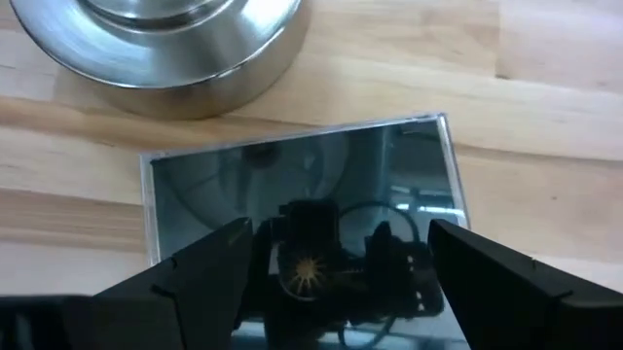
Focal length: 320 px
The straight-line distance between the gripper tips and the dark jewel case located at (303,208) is 1.8 inches.
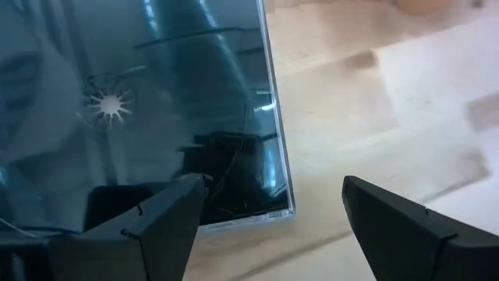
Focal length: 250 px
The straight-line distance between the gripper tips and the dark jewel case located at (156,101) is 2.6 inches.
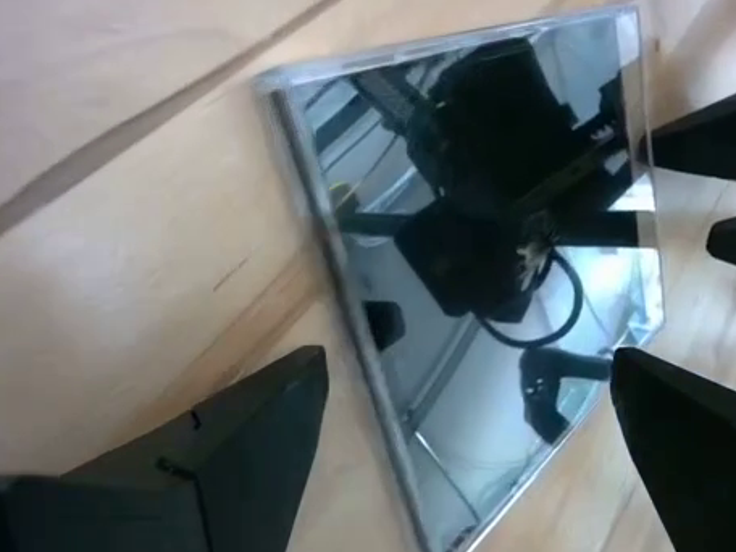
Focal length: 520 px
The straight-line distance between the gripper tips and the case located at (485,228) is 1.6 inches.
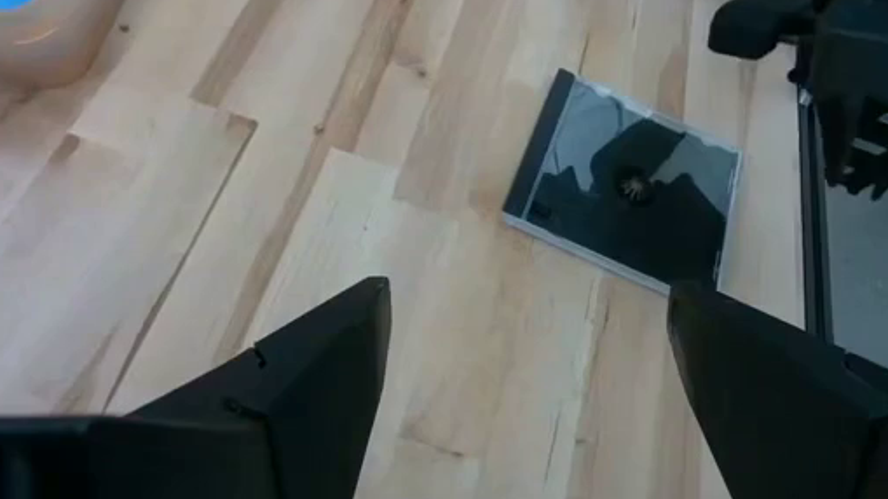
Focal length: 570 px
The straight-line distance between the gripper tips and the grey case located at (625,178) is 11.0 inches.
